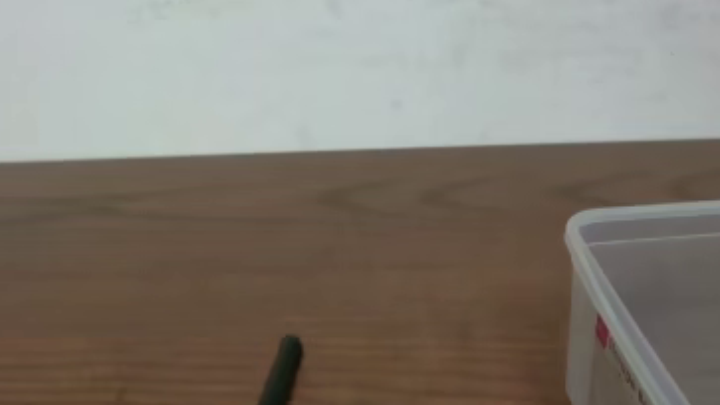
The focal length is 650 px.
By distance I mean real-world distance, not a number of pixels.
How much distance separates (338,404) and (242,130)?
355 millimetres

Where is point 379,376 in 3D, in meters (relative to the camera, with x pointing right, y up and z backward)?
(0.011, -0.096, -0.352)

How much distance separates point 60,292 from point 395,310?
230mm

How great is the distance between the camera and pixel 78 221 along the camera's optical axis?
0.533 meters

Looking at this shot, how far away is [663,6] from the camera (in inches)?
22.07

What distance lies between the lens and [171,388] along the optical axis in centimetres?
35.1

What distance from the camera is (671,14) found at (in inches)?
22.21

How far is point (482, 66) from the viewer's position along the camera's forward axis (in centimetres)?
58.9

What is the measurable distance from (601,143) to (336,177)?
0.853ft

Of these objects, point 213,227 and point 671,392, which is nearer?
point 671,392

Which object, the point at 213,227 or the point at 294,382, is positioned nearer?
the point at 294,382

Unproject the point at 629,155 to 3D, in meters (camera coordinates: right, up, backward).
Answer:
(0.251, 0.043, -0.593)

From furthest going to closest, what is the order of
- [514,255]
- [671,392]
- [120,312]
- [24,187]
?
[24,187]
[514,255]
[120,312]
[671,392]

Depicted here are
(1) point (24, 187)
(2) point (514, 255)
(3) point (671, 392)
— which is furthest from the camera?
(1) point (24, 187)

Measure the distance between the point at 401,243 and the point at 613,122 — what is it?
273 millimetres

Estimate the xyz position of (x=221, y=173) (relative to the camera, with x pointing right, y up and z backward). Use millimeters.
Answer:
(-127, 25, -599)

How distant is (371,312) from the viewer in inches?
15.86

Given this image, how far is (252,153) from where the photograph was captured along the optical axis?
25.10 inches

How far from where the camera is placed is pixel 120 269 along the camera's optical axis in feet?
1.523

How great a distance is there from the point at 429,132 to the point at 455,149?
0.031m

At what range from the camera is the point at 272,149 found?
63.4cm

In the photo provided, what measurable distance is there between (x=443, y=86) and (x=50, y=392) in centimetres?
40.8
